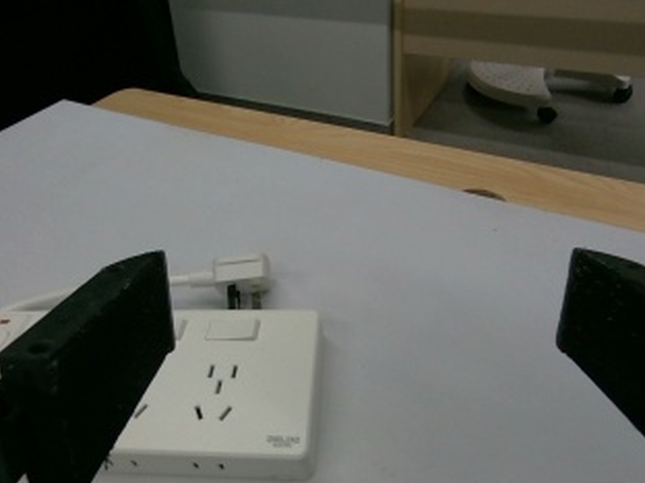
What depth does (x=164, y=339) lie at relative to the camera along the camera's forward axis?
0.092 metres

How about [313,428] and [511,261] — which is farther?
[511,261]

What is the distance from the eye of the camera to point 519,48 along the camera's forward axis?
1.220 m

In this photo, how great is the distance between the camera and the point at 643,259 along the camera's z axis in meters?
0.302

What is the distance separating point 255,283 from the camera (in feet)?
0.946

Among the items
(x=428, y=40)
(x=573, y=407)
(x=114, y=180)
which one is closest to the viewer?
(x=573, y=407)

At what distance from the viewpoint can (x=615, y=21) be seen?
1.085 metres

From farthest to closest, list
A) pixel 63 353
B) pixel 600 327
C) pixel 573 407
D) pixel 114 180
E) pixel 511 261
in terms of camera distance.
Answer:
pixel 114 180 → pixel 511 261 → pixel 573 407 → pixel 600 327 → pixel 63 353

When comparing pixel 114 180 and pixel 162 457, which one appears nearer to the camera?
pixel 162 457

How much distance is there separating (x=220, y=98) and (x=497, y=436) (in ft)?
5.925

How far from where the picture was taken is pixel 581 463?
0.211 m

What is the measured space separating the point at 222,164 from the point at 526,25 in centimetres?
109.6

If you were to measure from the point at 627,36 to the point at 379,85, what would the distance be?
691 mm

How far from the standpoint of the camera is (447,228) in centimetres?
34.2

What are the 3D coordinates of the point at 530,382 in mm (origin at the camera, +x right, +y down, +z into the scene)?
(113, 77, 243)

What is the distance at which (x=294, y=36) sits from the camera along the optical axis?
59.45 inches

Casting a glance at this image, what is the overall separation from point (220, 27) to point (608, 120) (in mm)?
1431

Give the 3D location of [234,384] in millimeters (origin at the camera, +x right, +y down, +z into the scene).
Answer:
(-45, 74, 231)

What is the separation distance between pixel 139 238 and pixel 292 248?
0.427 feet

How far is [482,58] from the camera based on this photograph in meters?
1.282

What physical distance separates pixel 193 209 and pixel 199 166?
0.236ft

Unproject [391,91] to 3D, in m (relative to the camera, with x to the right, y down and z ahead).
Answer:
(0.230, -0.499, 1.489)
